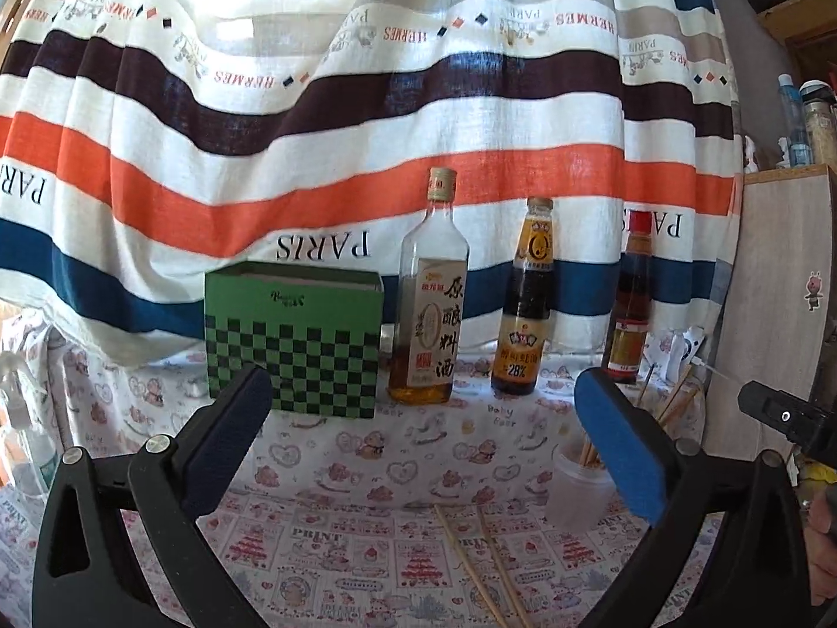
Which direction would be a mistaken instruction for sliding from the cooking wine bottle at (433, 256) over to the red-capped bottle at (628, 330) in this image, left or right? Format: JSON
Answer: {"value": "left"}
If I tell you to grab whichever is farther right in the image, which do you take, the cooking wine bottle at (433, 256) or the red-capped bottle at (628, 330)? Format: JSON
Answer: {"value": "the red-capped bottle"}
